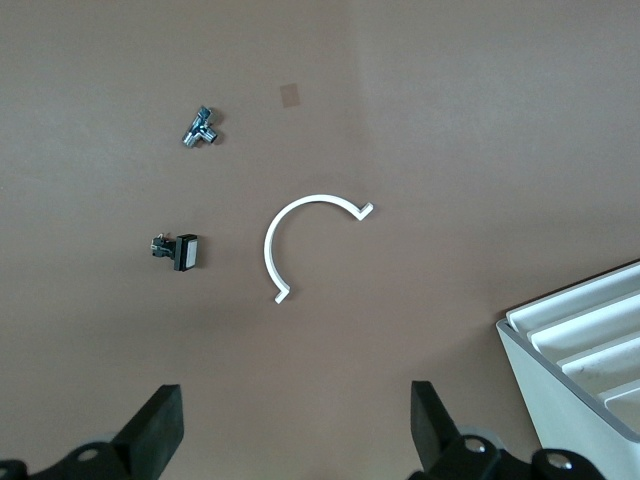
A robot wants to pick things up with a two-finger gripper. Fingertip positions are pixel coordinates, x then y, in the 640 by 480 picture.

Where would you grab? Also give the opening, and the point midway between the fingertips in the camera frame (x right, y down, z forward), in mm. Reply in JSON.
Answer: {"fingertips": [[258, 243], [279, 247]], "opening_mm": 32, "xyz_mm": [-79, 2, 571]}

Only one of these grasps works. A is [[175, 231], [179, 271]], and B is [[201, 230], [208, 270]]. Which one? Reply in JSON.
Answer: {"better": "A", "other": "misses"}

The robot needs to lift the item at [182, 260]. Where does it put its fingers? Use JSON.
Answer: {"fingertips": [[175, 229], [178, 272]]}

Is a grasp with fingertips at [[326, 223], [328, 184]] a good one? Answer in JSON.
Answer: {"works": false, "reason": "slips"}

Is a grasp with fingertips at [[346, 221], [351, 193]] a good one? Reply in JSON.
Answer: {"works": true}

